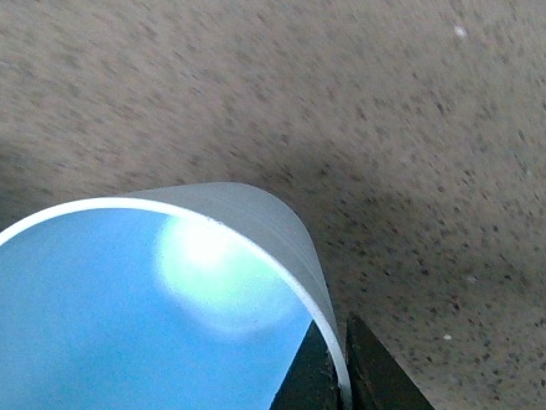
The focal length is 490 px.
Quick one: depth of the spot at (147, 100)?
Close to 0.204 m.
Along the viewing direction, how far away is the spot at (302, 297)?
The spot at (302, 297) sits about 0.077 m away.
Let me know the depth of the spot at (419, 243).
Roughly 0.191 m.
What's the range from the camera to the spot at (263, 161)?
Looks like 0.198 m.
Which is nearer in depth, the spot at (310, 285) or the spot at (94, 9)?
The spot at (310, 285) is nearer.
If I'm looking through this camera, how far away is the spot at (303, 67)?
Roughly 0.200 m from the viewpoint.
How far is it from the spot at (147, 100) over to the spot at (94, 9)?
About 0.046 m.
